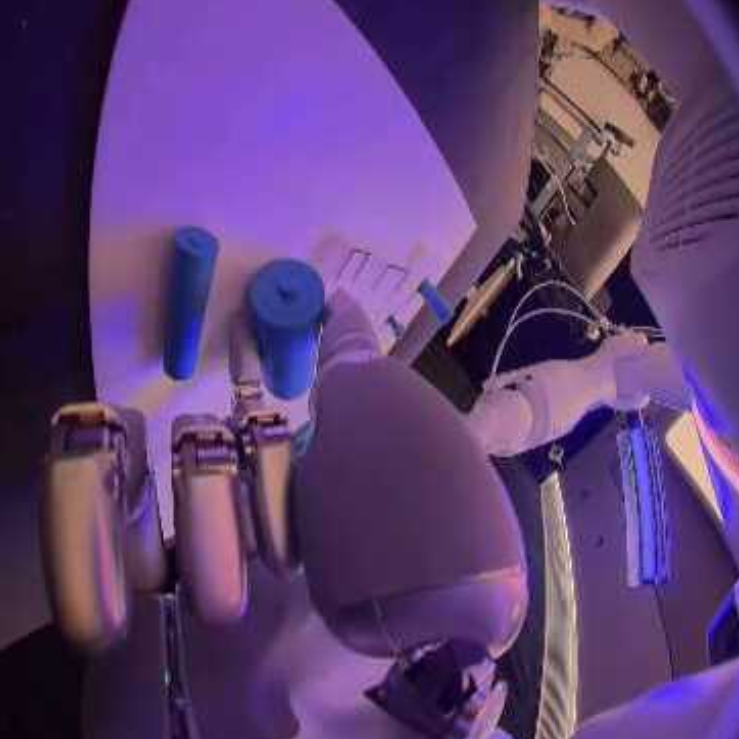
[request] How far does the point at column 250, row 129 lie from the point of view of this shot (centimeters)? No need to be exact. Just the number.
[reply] 7
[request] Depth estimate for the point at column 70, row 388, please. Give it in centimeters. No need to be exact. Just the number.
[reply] 6
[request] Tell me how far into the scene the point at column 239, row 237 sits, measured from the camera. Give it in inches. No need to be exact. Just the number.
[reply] 4
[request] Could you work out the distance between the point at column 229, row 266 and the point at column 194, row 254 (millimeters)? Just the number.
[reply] 32
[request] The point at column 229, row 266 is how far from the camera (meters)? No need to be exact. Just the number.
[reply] 0.10
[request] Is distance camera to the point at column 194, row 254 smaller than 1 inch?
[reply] no
